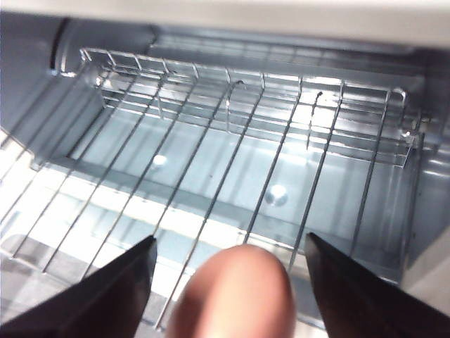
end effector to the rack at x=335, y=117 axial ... 0.13 m
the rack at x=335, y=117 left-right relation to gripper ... right
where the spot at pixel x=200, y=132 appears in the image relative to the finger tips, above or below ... above
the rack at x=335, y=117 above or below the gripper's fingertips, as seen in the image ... above
